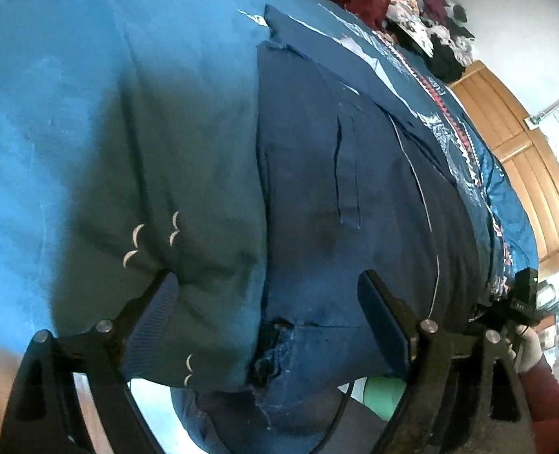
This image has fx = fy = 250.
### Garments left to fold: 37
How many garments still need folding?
There are 37 garments left to fold.

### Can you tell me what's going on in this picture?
A dark garment is spread out on a blue-covered bed, with black gripper fingers in the foreground and a pile of clothes at the far end.

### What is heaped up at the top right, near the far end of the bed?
It's a pile of clothes or fabric in mixed colours.

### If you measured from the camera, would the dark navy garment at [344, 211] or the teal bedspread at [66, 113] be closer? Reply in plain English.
Of the dark navy garment at [344, 211] and the teal bedspread at [66, 113], the one in front from the camera's view is the teal bedspread.

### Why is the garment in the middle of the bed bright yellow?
It isn't yellow; the garment in the middle is dark navy.

